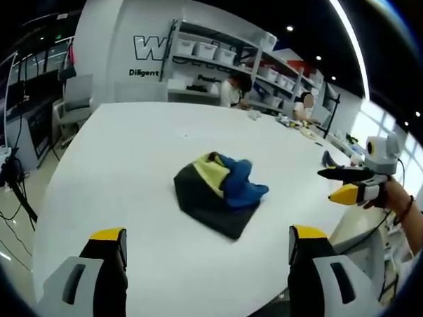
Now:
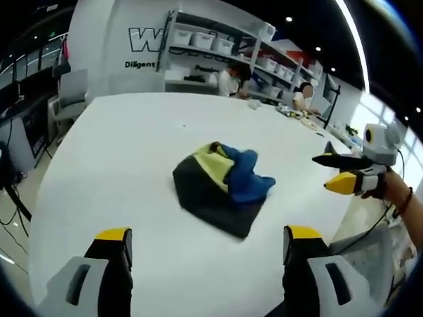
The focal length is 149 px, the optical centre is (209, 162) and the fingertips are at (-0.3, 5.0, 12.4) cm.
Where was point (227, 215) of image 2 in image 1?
[222, 219]
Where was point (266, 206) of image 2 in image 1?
[259, 211]
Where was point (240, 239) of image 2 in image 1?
[233, 240]
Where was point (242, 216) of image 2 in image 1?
[236, 219]
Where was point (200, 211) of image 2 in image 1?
[199, 214]
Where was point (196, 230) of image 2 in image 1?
[193, 232]
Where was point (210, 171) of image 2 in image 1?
[208, 178]
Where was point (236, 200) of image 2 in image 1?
[231, 204]
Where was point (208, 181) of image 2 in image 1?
[206, 188]
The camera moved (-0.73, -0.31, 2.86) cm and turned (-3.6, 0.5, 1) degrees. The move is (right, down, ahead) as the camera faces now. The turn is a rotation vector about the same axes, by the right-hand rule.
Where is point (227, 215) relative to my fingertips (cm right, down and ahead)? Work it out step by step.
Same point in image 1: (222, 219)
Lens distortion: small
With the camera's turn undone = (222, 219) rotated by (3.6, -0.5, -1) degrees = (221, 208)
Disparity in y = 208 - 215 = -7 px, too small to triangulate
Estimated depth ~ 25.6 cm
Right of the camera ~ 3.3 cm
Down from the camera ~ 9.7 cm
From the fingertips = (right, down, depth) - fingertips = (3.3, 9.7, 25.6) - (-0.3, 5.0, 12.4) = (3.6, 4.7, 13.2) cm
Between the fingers? no
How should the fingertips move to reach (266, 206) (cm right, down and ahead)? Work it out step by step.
Same point in image 1: (259, 211)
Lens distortion: small
With the camera's turn undone = (259, 211) rotated by (3.6, -0.5, -1) degrees = (257, 200)
Disparity in x = 257 - 266 = -9 px, too small to triangulate
Estimated depth ~ 30.8 cm
Right of the camera ~ 13.0 cm
Down from the camera ~ 10.0 cm
From the fingertips = (right, down, depth) - fingertips = (13.0, 10.0, 30.8) - (-0.3, 5.0, 12.4) = (13.3, 5.0, 18.4) cm
Between the fingers? no
